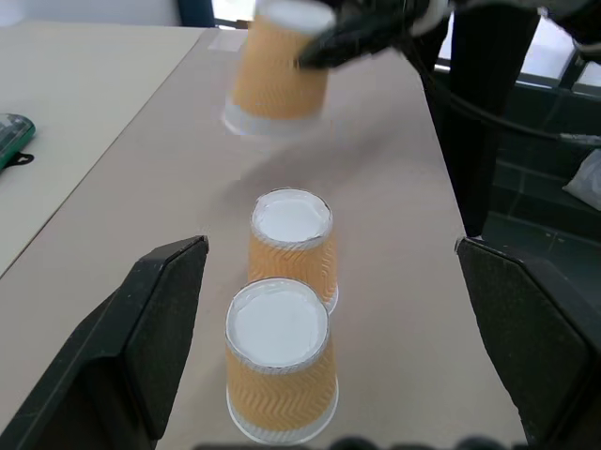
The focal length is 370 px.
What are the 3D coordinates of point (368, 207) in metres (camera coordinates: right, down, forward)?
(0.065, -0.018, 0.352)

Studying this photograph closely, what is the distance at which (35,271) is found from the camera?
11.64 inches

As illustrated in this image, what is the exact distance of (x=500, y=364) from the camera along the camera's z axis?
0.264 ft

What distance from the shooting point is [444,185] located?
0.379m

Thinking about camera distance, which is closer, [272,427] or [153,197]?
[272,427]

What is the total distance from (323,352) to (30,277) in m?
0.260

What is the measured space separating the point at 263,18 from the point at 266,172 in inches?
6.27

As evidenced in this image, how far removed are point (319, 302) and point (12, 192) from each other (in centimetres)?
35.4

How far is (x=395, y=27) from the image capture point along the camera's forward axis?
25.5cm

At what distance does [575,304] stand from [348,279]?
0.752 feet

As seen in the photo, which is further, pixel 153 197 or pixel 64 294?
pixel 153 197

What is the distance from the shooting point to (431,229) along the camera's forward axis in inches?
13.13

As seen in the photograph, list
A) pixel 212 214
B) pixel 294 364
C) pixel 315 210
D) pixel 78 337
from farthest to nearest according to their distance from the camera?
pixel 212 214 → pixel 315 210 → pixel 294 364 → pixel 78 337

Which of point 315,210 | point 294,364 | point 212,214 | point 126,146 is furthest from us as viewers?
point 126,146

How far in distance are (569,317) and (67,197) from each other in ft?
1.331

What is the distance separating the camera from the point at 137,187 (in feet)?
1.209

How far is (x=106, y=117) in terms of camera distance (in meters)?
0.464

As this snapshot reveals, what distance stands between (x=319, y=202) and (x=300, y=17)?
132mm

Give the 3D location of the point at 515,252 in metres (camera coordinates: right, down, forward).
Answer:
(0.047, 0.006, 0.081)

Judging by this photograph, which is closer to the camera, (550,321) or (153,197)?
(550,321)

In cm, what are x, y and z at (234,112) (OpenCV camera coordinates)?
(-5.3, -9.2, 29.6)

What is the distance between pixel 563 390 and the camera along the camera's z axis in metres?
0.062

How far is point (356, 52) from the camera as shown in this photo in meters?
0.259
